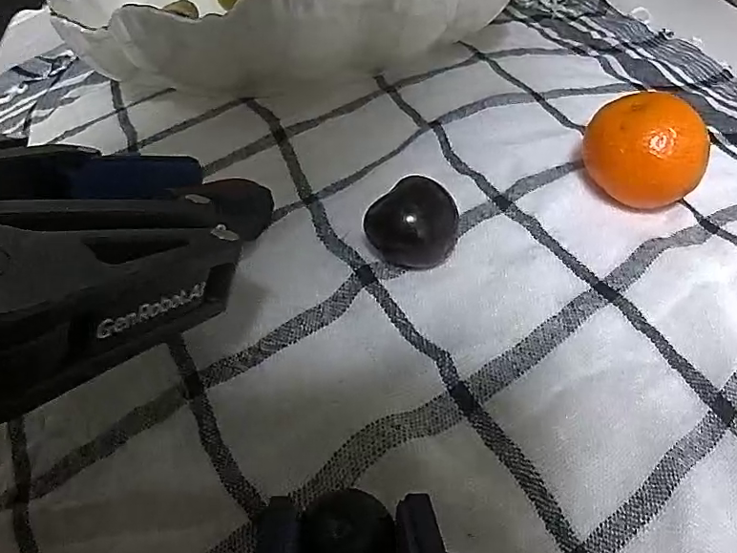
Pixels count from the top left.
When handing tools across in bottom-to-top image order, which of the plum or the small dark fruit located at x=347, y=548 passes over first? The small dark fruit.
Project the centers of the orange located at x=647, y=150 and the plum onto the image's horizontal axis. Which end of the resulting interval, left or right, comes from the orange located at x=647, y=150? Right.
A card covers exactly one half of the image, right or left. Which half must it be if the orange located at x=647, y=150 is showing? Left.
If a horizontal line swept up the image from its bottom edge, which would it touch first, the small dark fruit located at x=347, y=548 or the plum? The small dark fruit.
